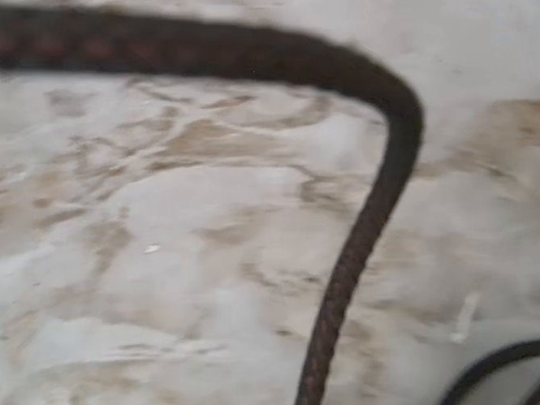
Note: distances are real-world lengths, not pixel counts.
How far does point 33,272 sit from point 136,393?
0.190ft

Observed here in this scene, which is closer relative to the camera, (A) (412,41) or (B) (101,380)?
(B) (101,380)

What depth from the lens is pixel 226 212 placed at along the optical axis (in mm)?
201

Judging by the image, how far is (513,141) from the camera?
0.197 metres

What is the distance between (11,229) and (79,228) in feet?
0.086

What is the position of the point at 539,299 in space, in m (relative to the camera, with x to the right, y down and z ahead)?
(0.088, 0.029, 0.175)

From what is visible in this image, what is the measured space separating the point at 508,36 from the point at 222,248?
13.8cm

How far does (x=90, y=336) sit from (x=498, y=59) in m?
0.180

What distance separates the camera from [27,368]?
18.9cm

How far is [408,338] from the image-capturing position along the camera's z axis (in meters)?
0.176

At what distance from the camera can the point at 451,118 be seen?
0.204 meters

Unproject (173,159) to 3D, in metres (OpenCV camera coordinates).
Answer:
(-0.037, -0.016, 0.212)

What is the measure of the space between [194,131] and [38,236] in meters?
0.068

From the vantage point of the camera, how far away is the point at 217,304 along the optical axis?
18.9 centimetres

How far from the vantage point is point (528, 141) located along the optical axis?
0.196m

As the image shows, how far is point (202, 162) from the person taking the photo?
210mm

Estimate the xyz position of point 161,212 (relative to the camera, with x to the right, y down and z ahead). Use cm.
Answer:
(-4.0, 0.3, 20.5)

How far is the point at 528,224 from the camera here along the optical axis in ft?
0.605

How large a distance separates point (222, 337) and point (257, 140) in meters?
0.071
